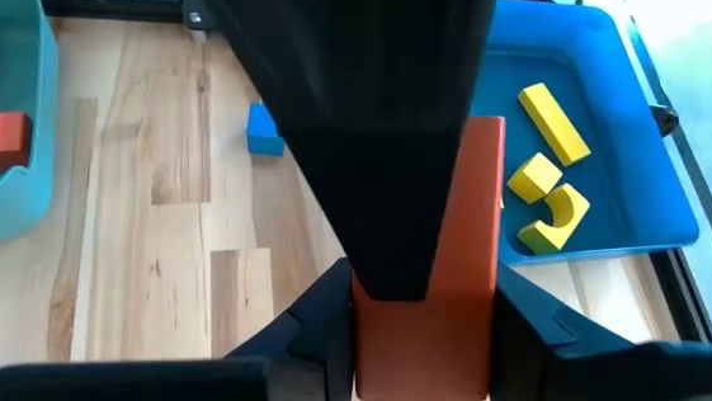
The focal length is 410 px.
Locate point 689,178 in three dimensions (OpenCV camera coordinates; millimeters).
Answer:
(378, -25, 448)

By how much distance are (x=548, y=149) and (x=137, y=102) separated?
0.389 meters

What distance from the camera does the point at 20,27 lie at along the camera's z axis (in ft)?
1.131

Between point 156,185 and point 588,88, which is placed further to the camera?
point 588,88

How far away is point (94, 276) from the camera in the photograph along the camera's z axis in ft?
0.979

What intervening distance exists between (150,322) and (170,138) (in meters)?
0.148

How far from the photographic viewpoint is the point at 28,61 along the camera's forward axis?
0.345 m

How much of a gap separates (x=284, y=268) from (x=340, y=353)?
255mm

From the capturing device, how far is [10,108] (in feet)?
1.076

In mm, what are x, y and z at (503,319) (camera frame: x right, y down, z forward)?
(28, 23, 77)

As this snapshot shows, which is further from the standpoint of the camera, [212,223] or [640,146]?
[640,146]

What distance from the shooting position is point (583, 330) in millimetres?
64

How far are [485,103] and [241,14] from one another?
414mm

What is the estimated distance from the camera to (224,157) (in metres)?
0.350

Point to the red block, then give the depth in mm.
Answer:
(447, 291), 79 mm

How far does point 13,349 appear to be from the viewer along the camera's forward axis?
0.274 metres

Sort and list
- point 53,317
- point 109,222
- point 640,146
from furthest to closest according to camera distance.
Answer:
1. point 640,146
2. point 109,222
3. point 53,317

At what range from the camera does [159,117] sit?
353 mm
